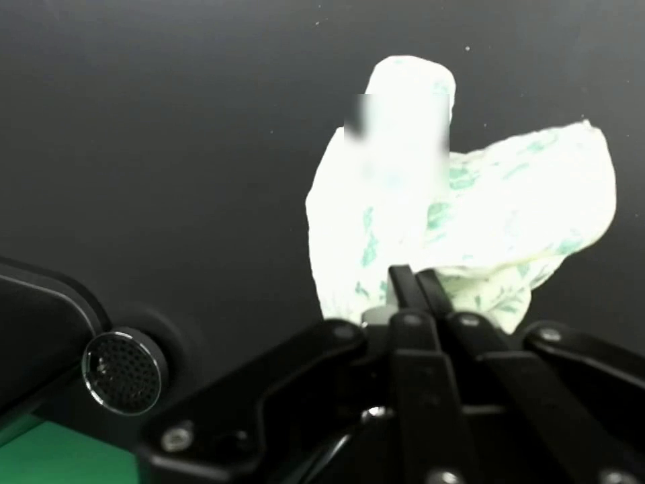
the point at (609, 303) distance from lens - 0.399 m.
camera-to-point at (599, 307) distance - 0.402 m.
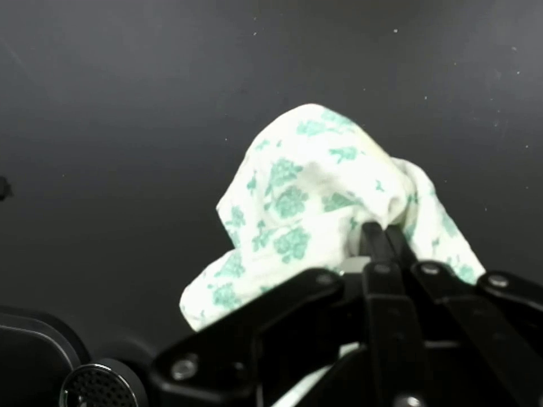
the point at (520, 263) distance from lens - 0.315 m.
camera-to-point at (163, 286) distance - 0.416 m.
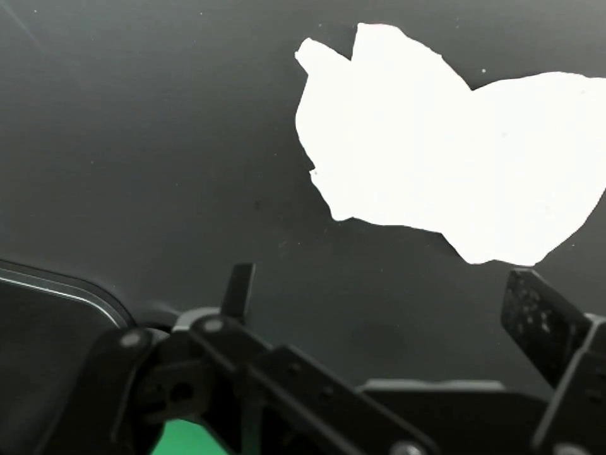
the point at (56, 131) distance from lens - 0.429 m.
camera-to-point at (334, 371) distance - 0.500 m.
